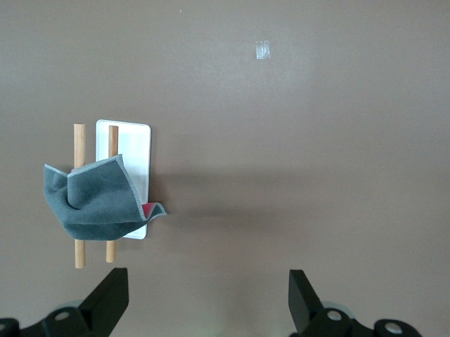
Prompt: My hand camera: how far up or down to the small white tray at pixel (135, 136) from my aim in inches? Leave out the unit. Use signs: + is up.
Response: 3.9

Prompt: What distance lies between the soft dark grey cloth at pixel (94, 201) and the tips of the gripper in inches? Leave out the unit.
Response: 13.0

Prompt: How far must I translate sideways so my jaws align with the small white tray in inches? Leave out the unit. Count left as positive.
Response: 6.7

Prompt: How much reach is still needed along the approach axis to get level with the small white tray in inches? Leave out the unit.
Response: 15.0

